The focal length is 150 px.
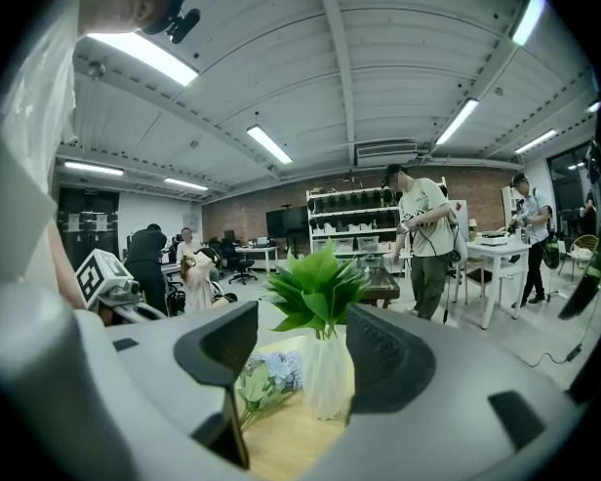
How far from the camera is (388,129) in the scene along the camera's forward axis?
2078 millimetres

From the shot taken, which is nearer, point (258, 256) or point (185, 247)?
point (185, 247)

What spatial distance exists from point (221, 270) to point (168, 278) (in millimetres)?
1529

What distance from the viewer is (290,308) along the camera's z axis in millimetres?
174

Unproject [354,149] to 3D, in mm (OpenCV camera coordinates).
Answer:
(1141, -1898, 2673)

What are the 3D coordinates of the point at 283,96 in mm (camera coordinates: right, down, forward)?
(-227, -1886, 1428)

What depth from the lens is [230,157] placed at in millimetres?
2828

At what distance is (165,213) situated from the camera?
3.75 meters

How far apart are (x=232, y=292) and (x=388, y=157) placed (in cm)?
440.1

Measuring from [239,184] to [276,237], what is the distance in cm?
226.0

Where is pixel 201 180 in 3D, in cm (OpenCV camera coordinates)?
(-287.2, -172.3, 359.1)

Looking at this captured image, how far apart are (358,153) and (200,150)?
324.9 centimetres

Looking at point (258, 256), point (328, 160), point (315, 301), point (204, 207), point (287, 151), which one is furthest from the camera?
point (204, 207)

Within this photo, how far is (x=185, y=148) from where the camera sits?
2.12 m

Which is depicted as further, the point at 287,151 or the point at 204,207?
the point at 204,207

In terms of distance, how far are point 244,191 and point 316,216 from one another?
2624 millimetres

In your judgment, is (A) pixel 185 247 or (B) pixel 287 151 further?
(B) pixel 287 151

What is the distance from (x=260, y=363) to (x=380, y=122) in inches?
126.02

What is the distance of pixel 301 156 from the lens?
3.07m

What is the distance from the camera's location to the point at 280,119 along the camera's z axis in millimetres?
1895

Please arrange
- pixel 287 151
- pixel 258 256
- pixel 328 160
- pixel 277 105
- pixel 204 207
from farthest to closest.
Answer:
pixel 204 207 → pixel 258 256 → pixel 328 160 → pixel 287 151 → pixel 277 105

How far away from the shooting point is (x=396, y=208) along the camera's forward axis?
2.60m

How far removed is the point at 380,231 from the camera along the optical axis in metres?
2.77
